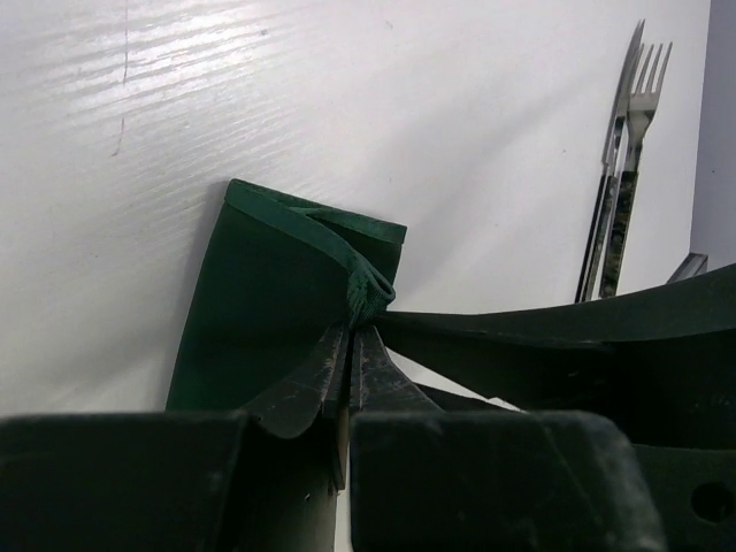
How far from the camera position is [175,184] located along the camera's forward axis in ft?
0.51

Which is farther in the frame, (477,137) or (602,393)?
(477,137)

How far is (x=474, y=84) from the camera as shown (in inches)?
9.48

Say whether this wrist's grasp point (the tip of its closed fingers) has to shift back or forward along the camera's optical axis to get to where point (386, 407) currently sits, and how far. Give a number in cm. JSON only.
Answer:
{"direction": "back", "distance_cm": 7.1}

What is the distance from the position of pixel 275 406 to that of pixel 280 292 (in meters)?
0.08

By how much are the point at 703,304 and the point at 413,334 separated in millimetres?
83

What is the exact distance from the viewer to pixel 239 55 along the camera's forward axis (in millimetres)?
158

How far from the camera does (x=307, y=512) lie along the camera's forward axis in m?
0.07

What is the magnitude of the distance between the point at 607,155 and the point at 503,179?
0.14 metres

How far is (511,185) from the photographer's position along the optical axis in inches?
11.13

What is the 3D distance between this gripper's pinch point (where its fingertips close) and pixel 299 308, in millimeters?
23

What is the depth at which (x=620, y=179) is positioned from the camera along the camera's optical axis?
0.37 meters

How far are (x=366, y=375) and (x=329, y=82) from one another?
13.6 centimetres

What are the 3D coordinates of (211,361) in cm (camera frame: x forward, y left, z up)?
(16.7, 6.0, -2.9)

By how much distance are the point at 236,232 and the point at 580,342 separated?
0.12m

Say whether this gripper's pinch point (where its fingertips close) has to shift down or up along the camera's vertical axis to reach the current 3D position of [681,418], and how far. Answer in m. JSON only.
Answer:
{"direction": "down", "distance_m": 0.019}

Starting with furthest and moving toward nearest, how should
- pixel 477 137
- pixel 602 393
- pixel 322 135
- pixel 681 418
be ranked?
pixel 477 137 → pixel 322 135 → pixel 602 393 → pixel 681 418

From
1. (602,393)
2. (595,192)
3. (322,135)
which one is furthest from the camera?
(595,192)

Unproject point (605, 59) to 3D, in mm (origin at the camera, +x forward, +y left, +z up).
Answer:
(326, -171, 163)

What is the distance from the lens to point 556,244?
1.108ft

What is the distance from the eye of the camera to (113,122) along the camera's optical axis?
0.14 m

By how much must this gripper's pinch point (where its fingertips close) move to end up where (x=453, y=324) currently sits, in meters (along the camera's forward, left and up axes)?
(0.001, -0.033, 0.002)

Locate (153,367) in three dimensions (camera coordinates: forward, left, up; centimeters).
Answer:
(16.3, 7.9, -3.1)

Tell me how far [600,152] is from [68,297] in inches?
14.37

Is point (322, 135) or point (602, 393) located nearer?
point (602, 393)

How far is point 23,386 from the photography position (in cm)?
13.8

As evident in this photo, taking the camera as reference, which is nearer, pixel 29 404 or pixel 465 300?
pixel 29 404
